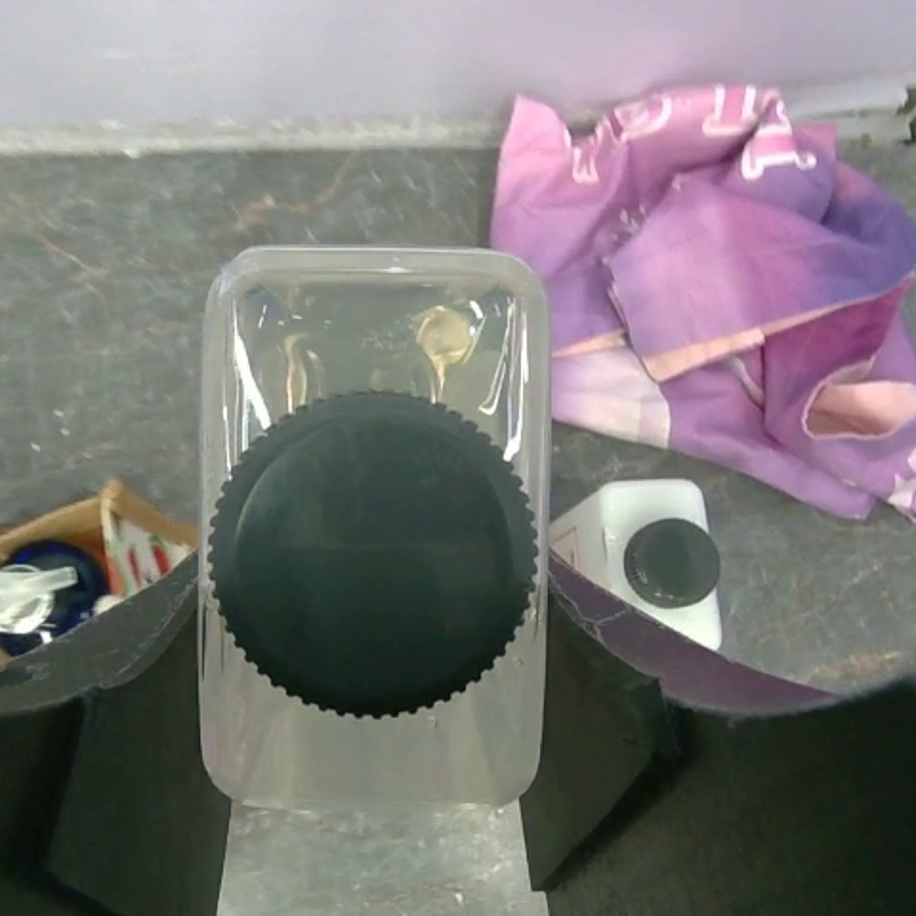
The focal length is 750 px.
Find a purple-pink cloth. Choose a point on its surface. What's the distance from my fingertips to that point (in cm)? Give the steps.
Where the fingertips would meet: pixel (374, 544), depth ≈ 14.9 cm
Purple-pink cloth: pixel (729, 249), depth ≈ 45.8 cm
Forward = object depth − fingertip depth = 45.8 − 14.9 = 30.9 cm
Right of the fingertips ≈ 21.6 cm
Down from the fingertips ≈ -14.8 cm
Total distance = √(forward² + right² + down²) = √(30.9² + 21.6² + (-14.8)²) = 40.5 cm
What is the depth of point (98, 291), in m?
0.517
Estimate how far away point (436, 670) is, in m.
0.094
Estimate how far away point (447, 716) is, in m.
0.110
